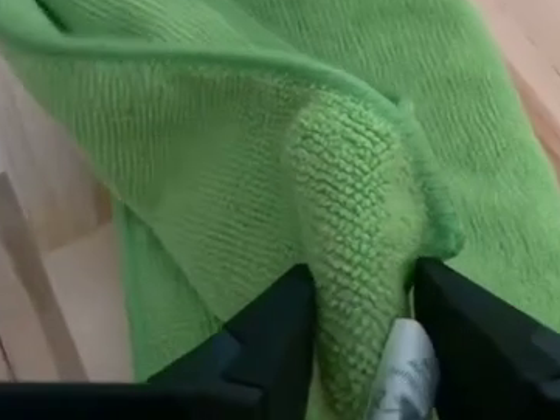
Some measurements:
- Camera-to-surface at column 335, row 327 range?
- 9.5 cm.
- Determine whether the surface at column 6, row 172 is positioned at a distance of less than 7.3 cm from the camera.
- No.
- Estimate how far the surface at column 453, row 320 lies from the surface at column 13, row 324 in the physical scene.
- Best guess: 12.6 cm.
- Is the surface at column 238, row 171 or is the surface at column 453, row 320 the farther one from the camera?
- The surface at column 238, row 171 is the farther one.
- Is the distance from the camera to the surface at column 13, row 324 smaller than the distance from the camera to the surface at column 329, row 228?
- No.
